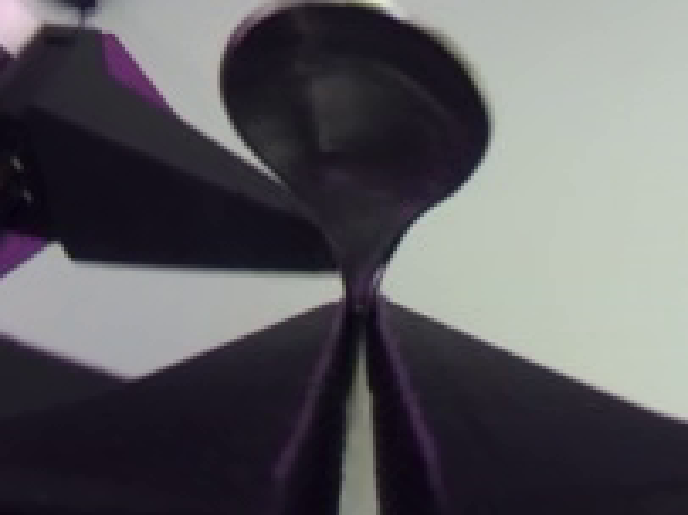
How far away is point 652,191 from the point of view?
0.466 metres

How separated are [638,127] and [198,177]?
1.365 ft

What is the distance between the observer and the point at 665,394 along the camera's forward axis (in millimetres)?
387

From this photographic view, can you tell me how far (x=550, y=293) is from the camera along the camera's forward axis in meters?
0.447

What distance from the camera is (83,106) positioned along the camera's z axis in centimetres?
16.3

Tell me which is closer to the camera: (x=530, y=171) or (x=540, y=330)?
(x=540, y=330)

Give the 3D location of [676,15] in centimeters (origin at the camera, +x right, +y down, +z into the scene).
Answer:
(26.5, -18.5, 55.0)

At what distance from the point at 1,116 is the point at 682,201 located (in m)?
0.411

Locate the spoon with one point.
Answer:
(357,116)

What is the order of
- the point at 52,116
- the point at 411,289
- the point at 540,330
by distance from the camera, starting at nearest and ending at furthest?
the point at 52,116, the point at 540,330, the point at 411,289

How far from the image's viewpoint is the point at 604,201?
18.62 inches

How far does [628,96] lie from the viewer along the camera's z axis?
517 mm

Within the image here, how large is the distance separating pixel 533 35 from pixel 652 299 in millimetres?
261

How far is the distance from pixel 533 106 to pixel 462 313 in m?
0.177

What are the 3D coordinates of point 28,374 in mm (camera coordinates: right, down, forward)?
(-51, 21, 118)

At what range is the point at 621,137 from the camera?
498 millimetres

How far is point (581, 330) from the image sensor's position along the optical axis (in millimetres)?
426
